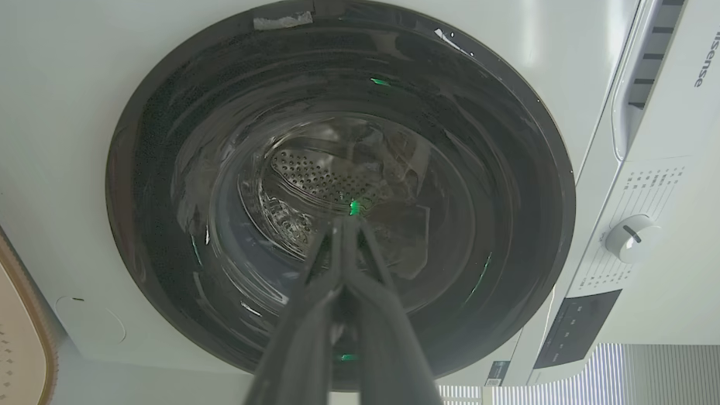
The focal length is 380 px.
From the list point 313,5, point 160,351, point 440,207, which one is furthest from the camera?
point 160,351

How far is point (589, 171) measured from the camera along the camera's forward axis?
16.87 inches

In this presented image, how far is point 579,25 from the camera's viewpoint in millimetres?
333

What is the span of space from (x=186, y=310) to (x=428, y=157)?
1.203ft

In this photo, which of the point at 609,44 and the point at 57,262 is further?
the point at 57,262

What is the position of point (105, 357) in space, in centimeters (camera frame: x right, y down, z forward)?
(-45.6, 27.8, 65.8)

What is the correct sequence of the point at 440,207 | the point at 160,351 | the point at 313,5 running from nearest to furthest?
1. the point at 313,5
2. the point at 440,207
3. the point at 160,351

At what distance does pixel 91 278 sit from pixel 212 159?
31.9 cm

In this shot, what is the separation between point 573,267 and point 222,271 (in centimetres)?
46.1

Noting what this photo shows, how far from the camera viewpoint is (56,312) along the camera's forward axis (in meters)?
0.60

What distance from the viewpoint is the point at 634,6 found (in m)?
0.33

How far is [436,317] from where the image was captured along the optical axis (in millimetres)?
499

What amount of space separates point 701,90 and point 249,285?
0.56 metres

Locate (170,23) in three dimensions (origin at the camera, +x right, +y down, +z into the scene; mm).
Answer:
(-175, -166, 345)

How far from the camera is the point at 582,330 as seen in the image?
0.58 metres

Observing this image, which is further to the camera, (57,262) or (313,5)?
(57,262)

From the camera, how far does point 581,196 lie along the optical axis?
44.5cm

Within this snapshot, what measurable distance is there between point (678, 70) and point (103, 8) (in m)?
0.56

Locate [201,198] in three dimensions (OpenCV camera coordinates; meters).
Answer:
(-0.181, -0.004, 0.431)

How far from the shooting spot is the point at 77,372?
665mm

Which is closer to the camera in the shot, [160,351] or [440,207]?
[440,207]

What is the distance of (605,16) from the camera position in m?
0.33

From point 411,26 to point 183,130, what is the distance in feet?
0.77
